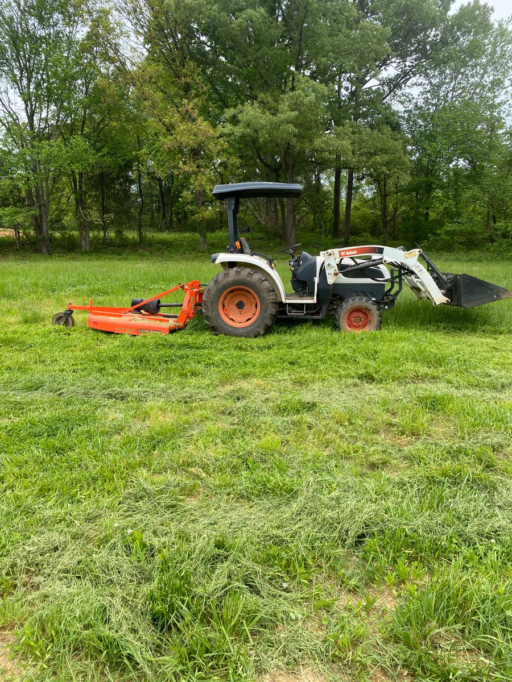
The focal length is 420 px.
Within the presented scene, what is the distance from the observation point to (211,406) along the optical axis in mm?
3582

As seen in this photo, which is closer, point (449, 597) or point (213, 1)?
point (449, 597)

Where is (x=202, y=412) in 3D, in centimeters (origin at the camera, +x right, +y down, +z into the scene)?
(-43, 58, 341)

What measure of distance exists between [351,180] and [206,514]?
24.3m

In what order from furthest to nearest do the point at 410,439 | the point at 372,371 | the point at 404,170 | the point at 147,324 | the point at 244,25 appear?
the point at 404,170, the point at 244,25, the point at 147,324, the point at 372,371, the point at 410,439

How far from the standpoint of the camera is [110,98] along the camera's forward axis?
20.7 meters

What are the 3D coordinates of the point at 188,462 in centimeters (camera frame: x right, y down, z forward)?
(-44, 78, 270)

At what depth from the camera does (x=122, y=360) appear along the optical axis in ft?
15.8

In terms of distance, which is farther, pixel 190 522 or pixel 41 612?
pixel 190 522

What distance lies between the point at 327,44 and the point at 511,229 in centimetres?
1252

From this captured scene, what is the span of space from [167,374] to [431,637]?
3.40 meters

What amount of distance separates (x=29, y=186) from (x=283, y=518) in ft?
74.6

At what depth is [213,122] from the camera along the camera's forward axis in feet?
69.1

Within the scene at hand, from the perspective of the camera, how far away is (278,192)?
6055mm

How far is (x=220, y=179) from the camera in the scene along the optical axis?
1961 cm

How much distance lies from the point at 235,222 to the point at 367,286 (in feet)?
7.16

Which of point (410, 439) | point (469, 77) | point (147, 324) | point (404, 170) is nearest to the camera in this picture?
point (410, 439)

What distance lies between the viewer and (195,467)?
2.64m

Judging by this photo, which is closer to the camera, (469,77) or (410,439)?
(410,439)

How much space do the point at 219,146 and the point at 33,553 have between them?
1882 cm

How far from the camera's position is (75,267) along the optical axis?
14.6 metres

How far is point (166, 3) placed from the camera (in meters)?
16.2

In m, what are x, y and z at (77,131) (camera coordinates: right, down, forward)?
(-10.08, -11.85, 23.67)
